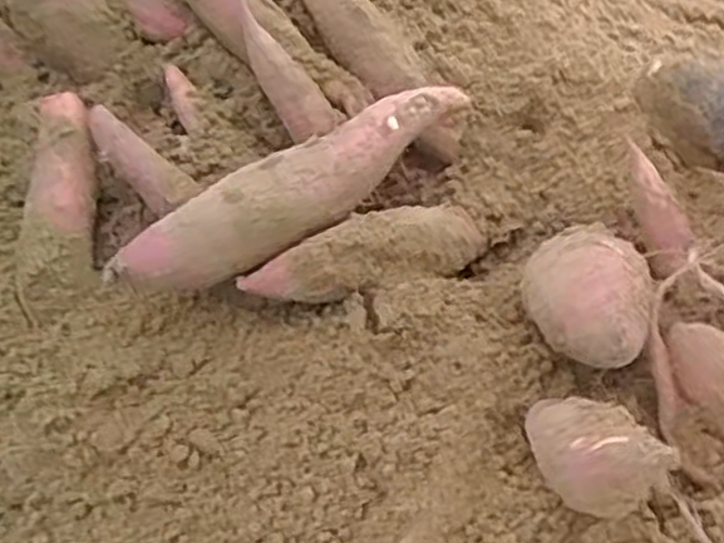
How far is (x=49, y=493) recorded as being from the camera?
623mm

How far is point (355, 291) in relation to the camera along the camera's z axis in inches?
24.50

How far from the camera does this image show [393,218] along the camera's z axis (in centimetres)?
64.1

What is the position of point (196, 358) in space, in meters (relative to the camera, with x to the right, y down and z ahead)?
(-0.122, 0.064, 0.646)

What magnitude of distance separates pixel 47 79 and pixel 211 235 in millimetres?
287

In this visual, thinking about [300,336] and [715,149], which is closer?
[300,336]

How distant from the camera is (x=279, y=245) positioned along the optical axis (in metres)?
0.635

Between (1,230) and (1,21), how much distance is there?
20.0cm

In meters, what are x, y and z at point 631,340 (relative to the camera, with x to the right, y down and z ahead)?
(0.146, 0.037, 0.471)

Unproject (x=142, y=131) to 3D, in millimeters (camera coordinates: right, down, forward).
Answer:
(-191, -122, 761)

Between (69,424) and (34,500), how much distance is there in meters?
0.058

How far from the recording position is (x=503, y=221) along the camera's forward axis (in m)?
0.704

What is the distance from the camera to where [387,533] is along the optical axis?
0.526m

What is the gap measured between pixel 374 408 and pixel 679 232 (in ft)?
0.877

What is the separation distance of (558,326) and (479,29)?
0.396m

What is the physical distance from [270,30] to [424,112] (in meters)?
0.154

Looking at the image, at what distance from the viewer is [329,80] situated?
0.741 meters

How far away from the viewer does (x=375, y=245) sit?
0.622 m

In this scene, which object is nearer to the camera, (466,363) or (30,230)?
(466,363)

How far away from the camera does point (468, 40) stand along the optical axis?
79.6 centimetres

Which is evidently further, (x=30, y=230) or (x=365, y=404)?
(x=30, y=230)

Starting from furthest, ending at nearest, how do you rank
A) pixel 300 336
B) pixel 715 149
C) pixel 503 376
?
pixel 715 149 > pixel 300 336 > pixel 503 376

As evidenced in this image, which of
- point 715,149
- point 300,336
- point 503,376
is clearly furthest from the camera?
point 715,149
